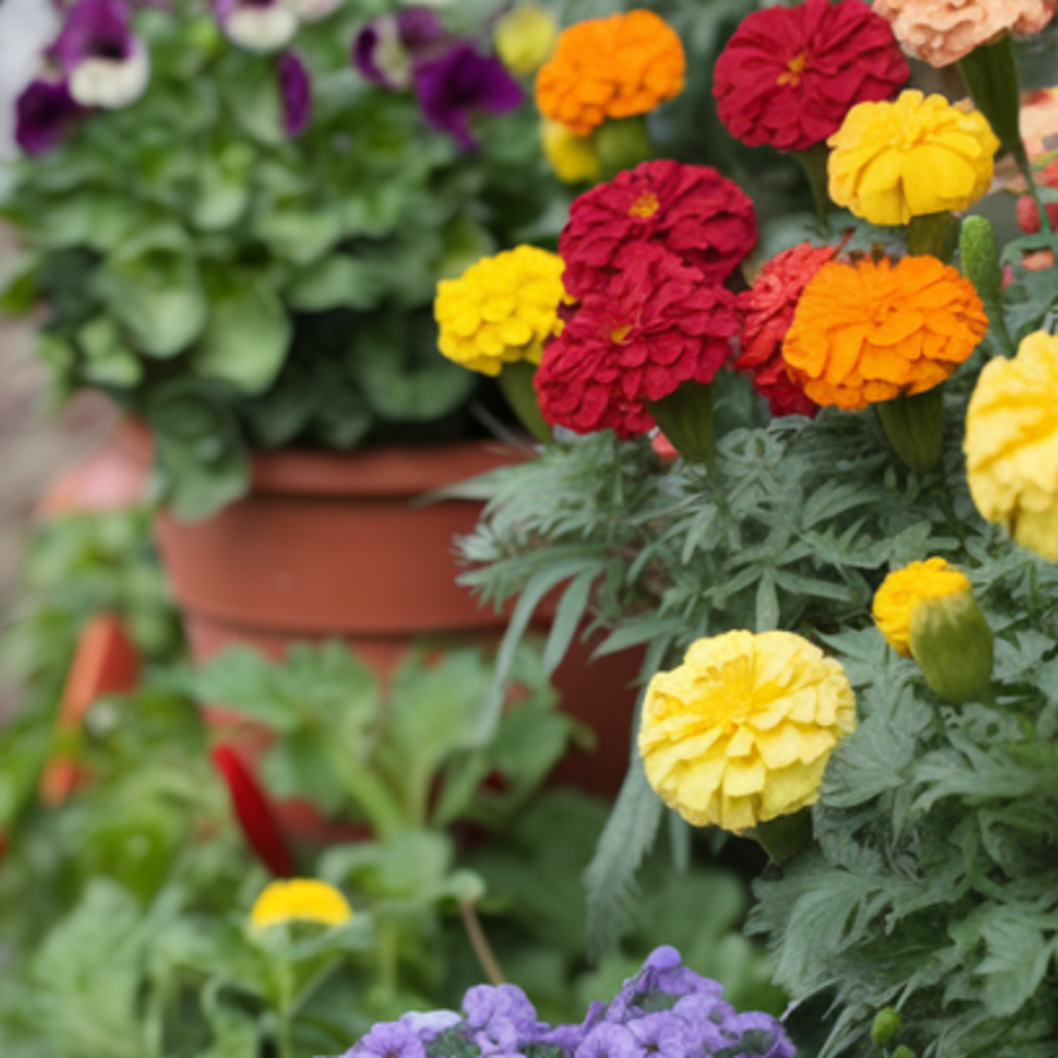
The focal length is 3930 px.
Between the orange marigold flower at column 879, row 328 and the terracotta pot at column 375, row 573, who has larger size in reality? Reply in plain English. -> Going by longest dimension, the larger of the orange marigold flower at column 879, row 328 and the terracotta pot at column 375, row 573 is the terracotta pot.
What's the depth to the terracotta pot at column 375, row 573? Reply in plain English. -> Measured from the camera, the terracotta pot at column 375, row 573 is 193cm away.
Roughly how far is the orange marigold flower at column 879, row 328 from the terracotta pot at column 375, row 573 in the actual scene? Reply in plain English. -> The segment joining the orange marigold flower at column 879, row 328 and the terracotta pot at column 375, row 573 has a length of 67cm.
